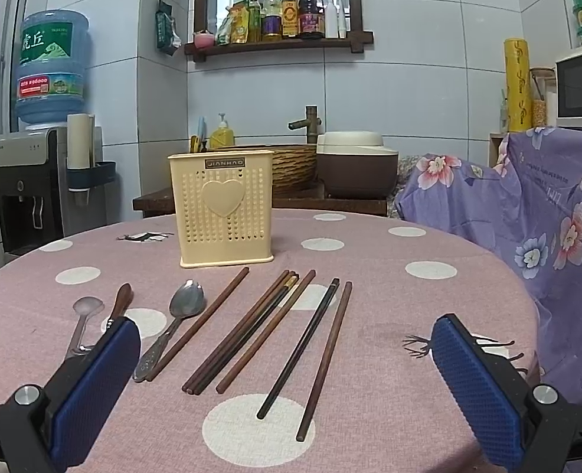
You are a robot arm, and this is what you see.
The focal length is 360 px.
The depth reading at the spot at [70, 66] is 913 mm.
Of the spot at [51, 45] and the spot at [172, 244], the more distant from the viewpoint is the spot at [51, 45].
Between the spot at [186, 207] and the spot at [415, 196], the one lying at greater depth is the spot at [415, 196].
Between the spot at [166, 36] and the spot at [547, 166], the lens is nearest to the spot at [547, 166].
